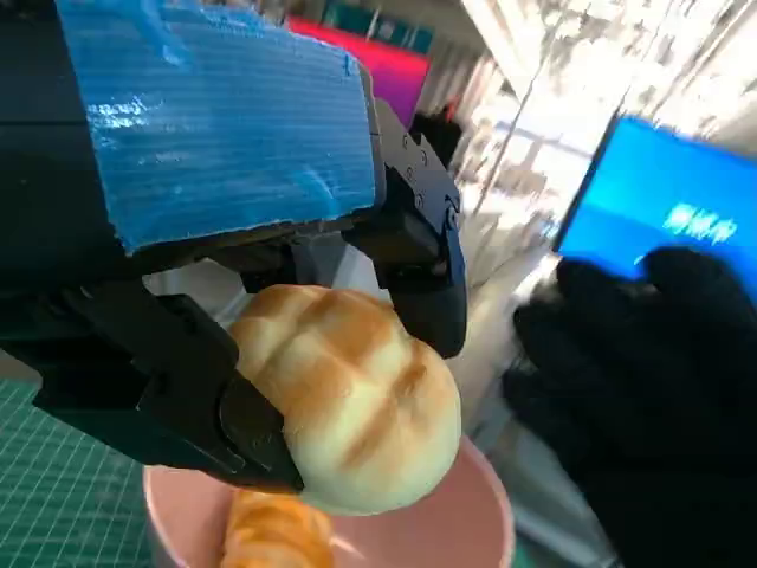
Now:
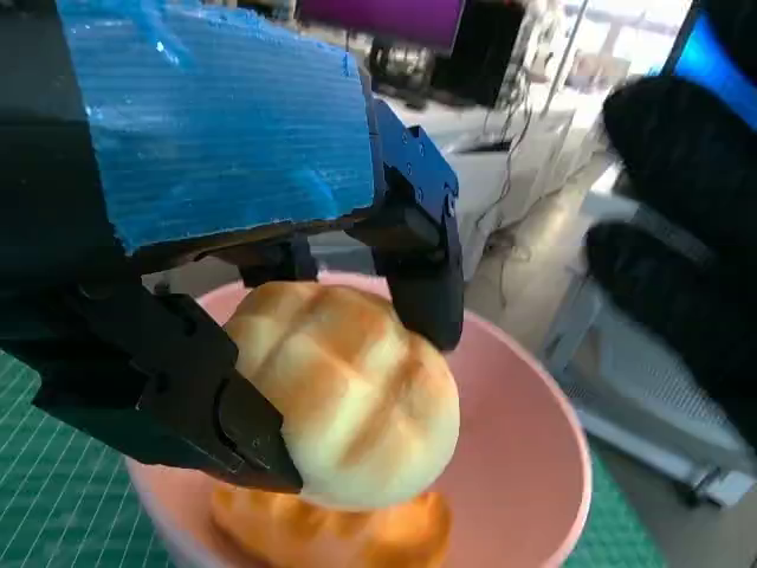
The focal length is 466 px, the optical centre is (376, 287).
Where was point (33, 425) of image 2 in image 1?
[26, 494]
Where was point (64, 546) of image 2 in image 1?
out of view
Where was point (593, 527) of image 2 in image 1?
out of view
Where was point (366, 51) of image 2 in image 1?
hidden
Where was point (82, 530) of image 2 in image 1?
out of view
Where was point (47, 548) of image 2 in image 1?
out of view
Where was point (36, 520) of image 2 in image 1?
out of view
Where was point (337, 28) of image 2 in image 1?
hidden
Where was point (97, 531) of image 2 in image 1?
out of view
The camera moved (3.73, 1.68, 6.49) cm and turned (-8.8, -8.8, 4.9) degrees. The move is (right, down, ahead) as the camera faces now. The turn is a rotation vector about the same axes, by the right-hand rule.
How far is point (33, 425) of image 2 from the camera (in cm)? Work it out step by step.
Same point in image 1: (26, 494)
Lens distortion: small
With the camera's turn undone = (26, 494) rotated by (8.8, 8.8, -4.9) degrees = (155, 421)
Parallax in x = 155 − 33 = 122 px
Pixels from centre = 155 − 376 = -221 px
Depth = (focal length × move right − pixels from centre × move ahead) / parallax = (466 × 3.73 − (-221) × 6.49) / 122 = (1738.18 − (-1434.29)) / 122 = 3172.47 / 122 = 26.0 cm
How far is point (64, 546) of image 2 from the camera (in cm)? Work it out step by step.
Same point in image 1: out of view, so can't triangulate
Depth by eye ≈ 20.9 cm
